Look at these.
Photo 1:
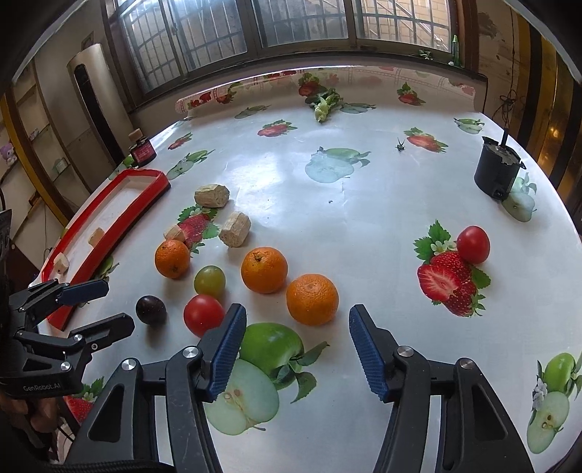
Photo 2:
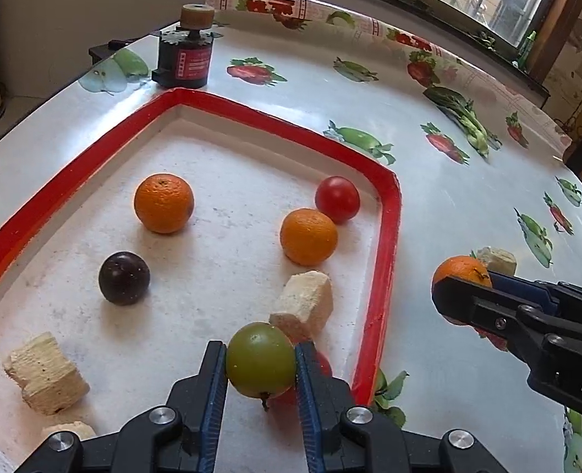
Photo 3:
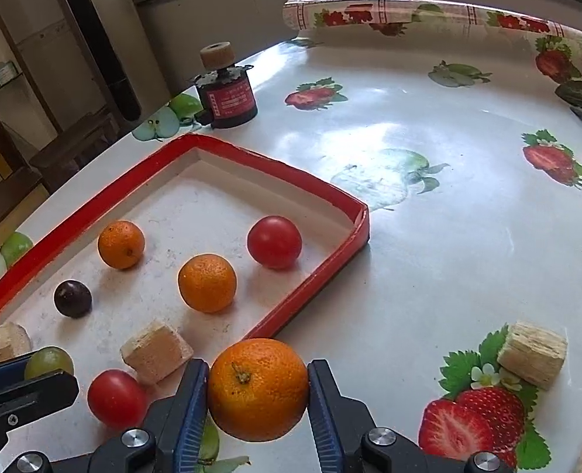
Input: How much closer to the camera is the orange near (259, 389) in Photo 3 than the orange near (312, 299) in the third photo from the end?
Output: 3.6 cm.
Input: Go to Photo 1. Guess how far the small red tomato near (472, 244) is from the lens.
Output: 14.1 cm.
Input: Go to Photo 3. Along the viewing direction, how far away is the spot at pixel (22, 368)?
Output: 13.7 cm.
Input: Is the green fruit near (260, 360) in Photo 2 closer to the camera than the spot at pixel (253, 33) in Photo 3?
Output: Yes.
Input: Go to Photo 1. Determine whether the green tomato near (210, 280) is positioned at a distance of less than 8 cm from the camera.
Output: No.
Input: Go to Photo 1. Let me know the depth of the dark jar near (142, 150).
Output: 39.5 cm.
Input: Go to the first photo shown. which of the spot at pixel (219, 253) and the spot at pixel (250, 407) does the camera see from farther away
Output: The spot at pixel (219, 253).
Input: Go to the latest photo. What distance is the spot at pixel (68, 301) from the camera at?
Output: 21.4 cm.
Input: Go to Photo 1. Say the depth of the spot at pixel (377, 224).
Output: 19.8 cm.
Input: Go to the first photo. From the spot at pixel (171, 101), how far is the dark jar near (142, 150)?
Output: 147.6 cm.
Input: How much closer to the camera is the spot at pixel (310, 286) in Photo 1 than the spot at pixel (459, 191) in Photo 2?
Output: 20.8 cm.
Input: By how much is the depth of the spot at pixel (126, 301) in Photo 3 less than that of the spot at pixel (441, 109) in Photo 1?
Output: 16.0 cm.
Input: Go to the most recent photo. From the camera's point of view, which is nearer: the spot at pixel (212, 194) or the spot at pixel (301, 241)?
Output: The spot at pixel (301, 241).
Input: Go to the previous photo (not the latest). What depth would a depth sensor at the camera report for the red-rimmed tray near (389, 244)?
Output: 21.8 cm.
